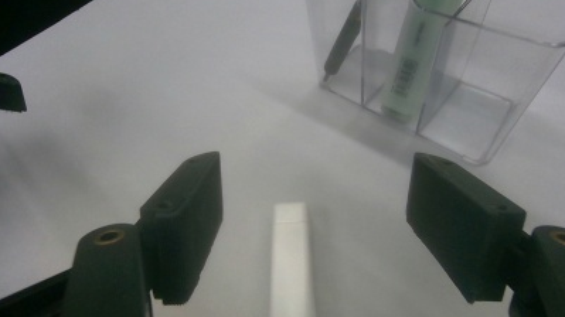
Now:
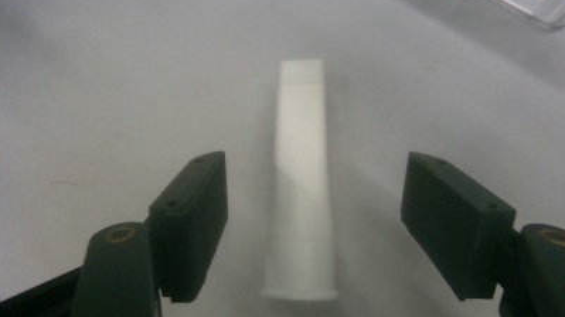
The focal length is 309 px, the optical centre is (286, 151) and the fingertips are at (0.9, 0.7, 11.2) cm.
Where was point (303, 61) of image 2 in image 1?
[291, 204]
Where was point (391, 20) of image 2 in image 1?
[358, 162]
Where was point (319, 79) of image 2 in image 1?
[303, 218]
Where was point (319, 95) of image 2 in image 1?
[303, 230]
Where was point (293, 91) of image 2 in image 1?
[284, 228]
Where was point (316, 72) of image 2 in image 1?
[301, 213]
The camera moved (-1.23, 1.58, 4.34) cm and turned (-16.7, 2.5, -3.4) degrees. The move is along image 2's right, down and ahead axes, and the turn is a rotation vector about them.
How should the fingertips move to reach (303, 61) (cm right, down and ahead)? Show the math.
In image 1: (291, 204)
Lens distortion: small
Corrected for the turn = (291, 204) rotated by (16.7, -2.5, 3.4) degrees = (277, 113)
Shift in y = 113 - 61 = 52 px
Pixels from centre = 113 - 151 = -38 px
Depth = (focal length * move down - pixels from centre * move ahead) / shift = (309 * 1.58 - (-38) * 4.34) / 52 = (488.22 - (-164.92)) / 52 = 653.14 / 52 = 12.6 cm
Right of the camera = (x - centre x) * depth / focal length = (303 - 286) * 12.6 / 309 = 0.7 cm
Down from the camera = (y - centre y) * depth / focal length = (61 - 151) * 12.6 / 309 = -3.7 cm
Offset = (right, down, depth) - fingertips = (0.7, -3.7, 12.6) - (0.9, 0.7, 11.2) = (-0.2, -4.4, 1.4) cm
Between the fingers? no
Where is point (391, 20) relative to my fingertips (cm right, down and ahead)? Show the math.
In image 1: (358, 162)
Lens distortion: small
Corrected for the turn = (358, 162) rotated by (16.7, -2.5, 3.4) degrees = (348, 75)
Shift in y = 75 - 20 = 55 px
Pixels from centre = 75 - 151 = -76 px
Depth = (focal length * move down - pixels from centre * move ahead) / shift = (309 * 1.58 - (-76) * 4.34) / 55 = (488.22 - (-329.84)) / 55 = 818.06 / 55 = 14.9 cm
Right of the camera = (x - centre x) * depth / focal length = (391 - 286) * 14.9 / 309 = 5.1 cm
Down from the camera = (y - centre y) * depth / focal length = (20 - 151) * 14.9 / 309 = -6.3 cm
Offset = (right, down, depth) - fingertips = (5.1, -6.3, 14.9) - (0.9, 0.7, 11.2) = (4.2, -7.0, 3.7) cm
Between the fingers? no
